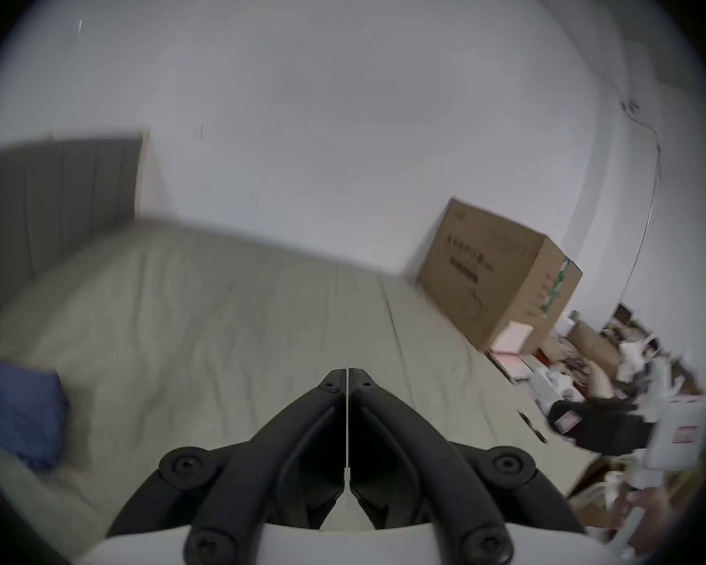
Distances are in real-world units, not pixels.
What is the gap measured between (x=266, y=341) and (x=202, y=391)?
0.174 metres

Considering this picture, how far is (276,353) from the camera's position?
0.424 metres

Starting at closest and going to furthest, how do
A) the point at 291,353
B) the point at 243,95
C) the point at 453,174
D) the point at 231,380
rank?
the point at 231,380 < the point at 291,353 < the point at 243,95 < the point at 453,174

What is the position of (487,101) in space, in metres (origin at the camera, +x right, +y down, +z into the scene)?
(0.672, -0.881, 0.786)

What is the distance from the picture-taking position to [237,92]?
1.963 ft

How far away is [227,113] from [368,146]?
0.573 metres

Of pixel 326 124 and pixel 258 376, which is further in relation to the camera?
pixel 326 124

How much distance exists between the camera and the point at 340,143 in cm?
79.6

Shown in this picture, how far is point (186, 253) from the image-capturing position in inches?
23.89

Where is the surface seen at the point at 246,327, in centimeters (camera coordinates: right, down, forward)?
(-22.4, 9.6, 45.1)

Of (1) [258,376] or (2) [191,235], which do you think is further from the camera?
(2) [191,235]

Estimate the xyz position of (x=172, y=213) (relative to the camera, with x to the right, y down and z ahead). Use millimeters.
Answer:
(-751, -284, 748)

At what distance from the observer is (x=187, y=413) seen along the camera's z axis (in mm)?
242

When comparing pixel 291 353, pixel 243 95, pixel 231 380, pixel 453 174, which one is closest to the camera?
pixel 231 380

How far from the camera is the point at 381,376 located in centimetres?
47.7

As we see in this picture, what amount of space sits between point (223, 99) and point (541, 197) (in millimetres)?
1771

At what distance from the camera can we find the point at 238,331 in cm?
43.1

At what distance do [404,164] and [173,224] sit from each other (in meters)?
1.020

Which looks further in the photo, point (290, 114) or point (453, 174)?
point (453, 174)

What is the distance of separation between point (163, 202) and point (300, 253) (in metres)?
0.652

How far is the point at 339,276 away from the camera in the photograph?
89.3 cm

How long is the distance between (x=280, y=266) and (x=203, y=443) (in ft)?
2.044

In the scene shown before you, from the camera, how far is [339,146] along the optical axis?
2.622 ft
